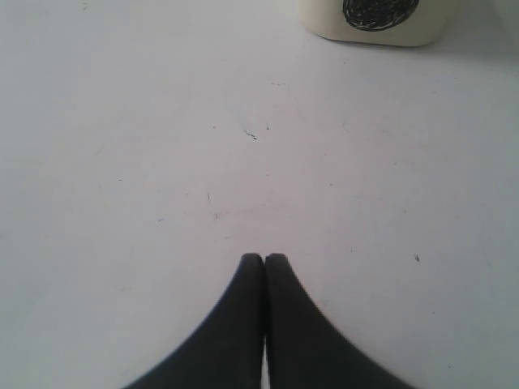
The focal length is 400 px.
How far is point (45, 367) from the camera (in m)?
0.196
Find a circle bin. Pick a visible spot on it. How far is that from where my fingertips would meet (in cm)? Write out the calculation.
Where the fingertips would meet: at (263, 282), depth ≈ 12.0 cm
Circle bin: at (383, 22), depth ≈ 37.9 cm
Forward = object depth - fingertip depth = 37.9 - 12.0 = 25.9 cm
Right of the fingertips ≈ 11.6 cm
Down from the fingertips ≈ -17.7 cm
Distance = √(forward² + right² + down²) = √(25.9² + 11.6² + (-17.7)²) = 33.4 cm
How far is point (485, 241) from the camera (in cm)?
26.1
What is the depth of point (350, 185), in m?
0.284
